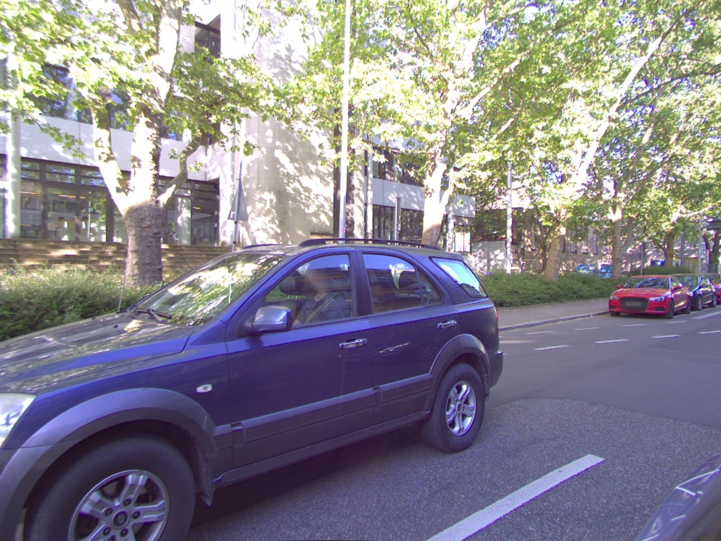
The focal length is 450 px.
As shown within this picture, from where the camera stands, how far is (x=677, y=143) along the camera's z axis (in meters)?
29.3

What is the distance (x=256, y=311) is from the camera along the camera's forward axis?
14.0 ft

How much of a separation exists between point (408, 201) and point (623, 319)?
19.3 metres

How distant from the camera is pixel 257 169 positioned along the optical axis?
18780 mm

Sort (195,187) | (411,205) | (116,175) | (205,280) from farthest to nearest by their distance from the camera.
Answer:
(411,205), (195,187), (116,175), (205,280)

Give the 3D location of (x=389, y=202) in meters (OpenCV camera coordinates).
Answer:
(1.93, -4.47, 30.77)

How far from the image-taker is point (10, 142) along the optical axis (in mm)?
13164

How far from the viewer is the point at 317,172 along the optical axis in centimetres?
2031

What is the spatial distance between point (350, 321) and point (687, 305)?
1682cm

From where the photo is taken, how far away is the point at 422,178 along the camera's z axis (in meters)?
13.9

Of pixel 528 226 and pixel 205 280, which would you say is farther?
pixel 528 226

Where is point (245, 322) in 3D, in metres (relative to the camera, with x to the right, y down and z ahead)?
(-1.10, 0.48, 4.22)

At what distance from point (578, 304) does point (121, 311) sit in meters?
18.6

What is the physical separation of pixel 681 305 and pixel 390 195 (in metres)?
18.3

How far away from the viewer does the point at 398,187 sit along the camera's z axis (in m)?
31.4

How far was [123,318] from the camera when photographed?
271 cm

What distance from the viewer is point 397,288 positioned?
4100mm

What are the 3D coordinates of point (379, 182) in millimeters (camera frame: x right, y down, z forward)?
(1208, -5647, 30058)

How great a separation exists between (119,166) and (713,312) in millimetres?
19456

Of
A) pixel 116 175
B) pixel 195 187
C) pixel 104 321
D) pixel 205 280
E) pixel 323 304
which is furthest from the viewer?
pixel 195 187

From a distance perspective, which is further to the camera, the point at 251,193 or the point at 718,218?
the point at 718,218

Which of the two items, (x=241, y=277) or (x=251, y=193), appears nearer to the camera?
(x=241, y=277)

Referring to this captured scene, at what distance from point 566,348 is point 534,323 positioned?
4.50 meters
